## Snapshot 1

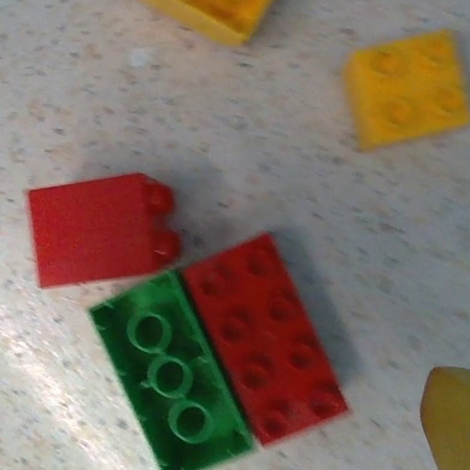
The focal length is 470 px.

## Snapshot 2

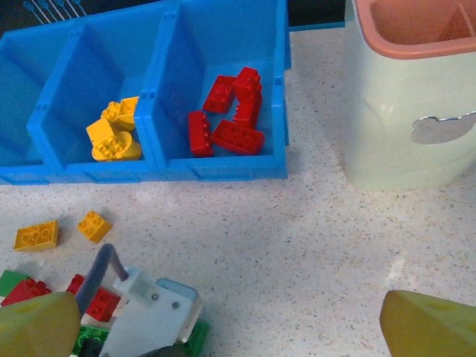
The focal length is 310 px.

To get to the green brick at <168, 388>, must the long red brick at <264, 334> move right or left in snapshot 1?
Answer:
left
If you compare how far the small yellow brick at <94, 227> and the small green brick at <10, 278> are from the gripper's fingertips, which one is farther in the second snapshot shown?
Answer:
small green brick
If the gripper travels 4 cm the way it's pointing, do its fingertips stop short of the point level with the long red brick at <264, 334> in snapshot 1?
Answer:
Yep
